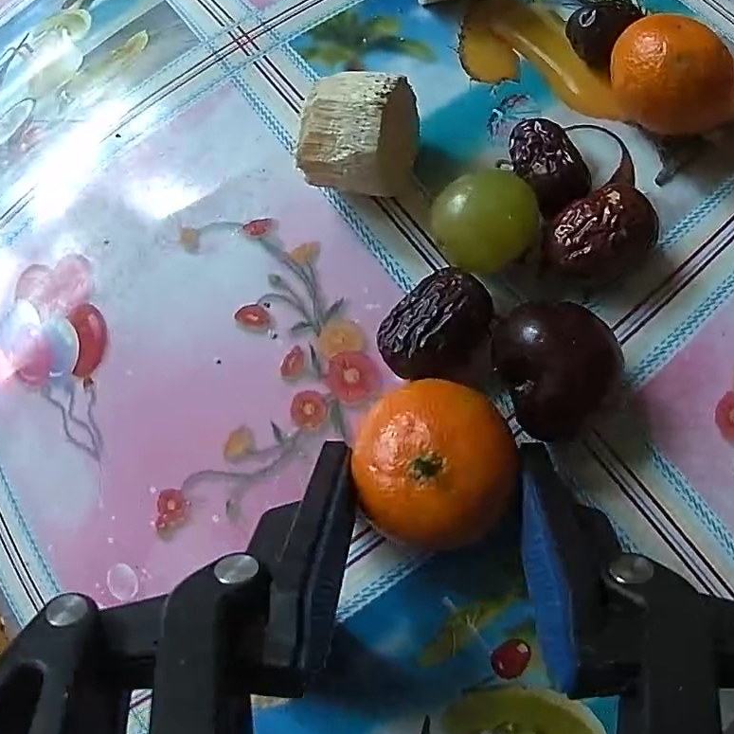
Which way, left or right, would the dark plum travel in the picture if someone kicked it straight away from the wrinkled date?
right
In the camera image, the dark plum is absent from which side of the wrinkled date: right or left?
left
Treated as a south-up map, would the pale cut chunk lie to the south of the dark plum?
yes
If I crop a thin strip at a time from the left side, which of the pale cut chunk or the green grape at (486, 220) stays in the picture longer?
the green grape
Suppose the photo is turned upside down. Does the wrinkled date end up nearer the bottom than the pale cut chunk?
no
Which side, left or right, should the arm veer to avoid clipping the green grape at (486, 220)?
left
